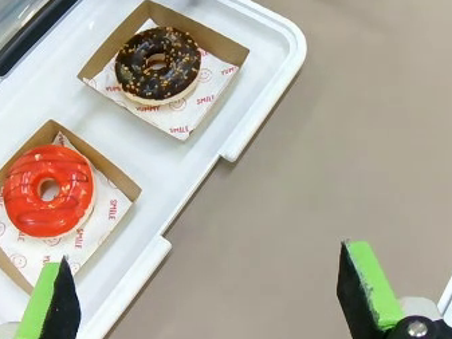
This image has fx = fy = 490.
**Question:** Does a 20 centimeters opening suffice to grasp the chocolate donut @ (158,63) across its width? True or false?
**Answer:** True

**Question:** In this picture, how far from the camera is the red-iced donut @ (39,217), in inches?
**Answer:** 17 inches

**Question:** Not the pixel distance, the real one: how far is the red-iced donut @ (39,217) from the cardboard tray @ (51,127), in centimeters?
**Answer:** 10 centimeters

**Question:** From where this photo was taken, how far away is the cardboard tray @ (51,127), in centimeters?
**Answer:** 49 centimeters

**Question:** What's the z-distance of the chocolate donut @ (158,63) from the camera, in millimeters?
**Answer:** 517 millimeters

